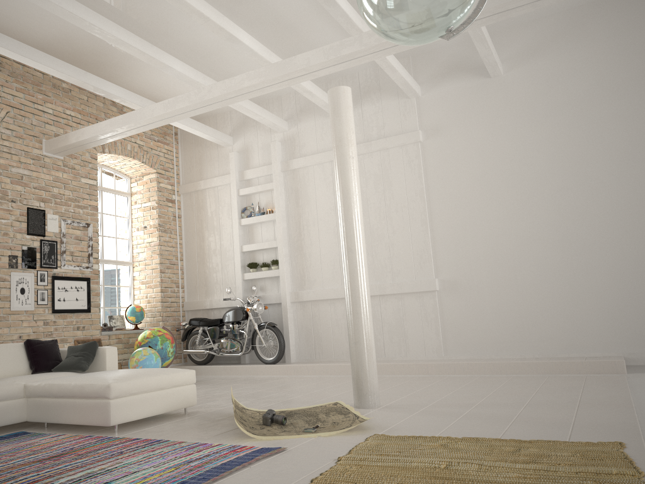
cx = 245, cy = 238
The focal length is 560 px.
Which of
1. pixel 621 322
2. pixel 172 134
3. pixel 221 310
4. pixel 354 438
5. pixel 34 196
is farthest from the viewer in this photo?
pixel 172 134

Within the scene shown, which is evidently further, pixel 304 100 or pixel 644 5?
pixel 304 100

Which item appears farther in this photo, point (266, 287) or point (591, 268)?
point (266, 287)

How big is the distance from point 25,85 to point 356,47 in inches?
195

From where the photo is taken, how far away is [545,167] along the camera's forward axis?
755 cm

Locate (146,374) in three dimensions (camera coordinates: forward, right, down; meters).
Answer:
(5.03, -0.88, 1.21)

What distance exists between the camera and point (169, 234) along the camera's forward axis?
34.2ft

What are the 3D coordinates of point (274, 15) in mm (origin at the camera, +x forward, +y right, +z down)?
(7319, 389, -2914)

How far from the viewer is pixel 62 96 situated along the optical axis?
28.5 ft

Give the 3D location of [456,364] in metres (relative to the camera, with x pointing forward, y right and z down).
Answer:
(7.36, 2.78, 1.64)

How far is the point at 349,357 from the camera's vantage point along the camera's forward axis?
874cm

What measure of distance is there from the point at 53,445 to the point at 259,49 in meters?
5.00

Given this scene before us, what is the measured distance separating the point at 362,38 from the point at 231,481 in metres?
4.44

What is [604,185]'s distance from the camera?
7163 mm

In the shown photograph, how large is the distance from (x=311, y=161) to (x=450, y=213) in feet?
7.94

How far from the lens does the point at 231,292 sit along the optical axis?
9.27 metres

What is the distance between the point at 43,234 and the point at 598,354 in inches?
295

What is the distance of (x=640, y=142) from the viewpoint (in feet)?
22.9

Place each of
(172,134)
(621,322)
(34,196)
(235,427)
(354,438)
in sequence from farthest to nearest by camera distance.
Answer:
(172,134) > (34,196) > (621,322) > (235,427) > (354,438)

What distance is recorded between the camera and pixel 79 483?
10.2 feet

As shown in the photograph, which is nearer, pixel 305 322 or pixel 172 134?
pixel 305 322

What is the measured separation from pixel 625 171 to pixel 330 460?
6092mm

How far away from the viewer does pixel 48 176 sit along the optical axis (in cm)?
825
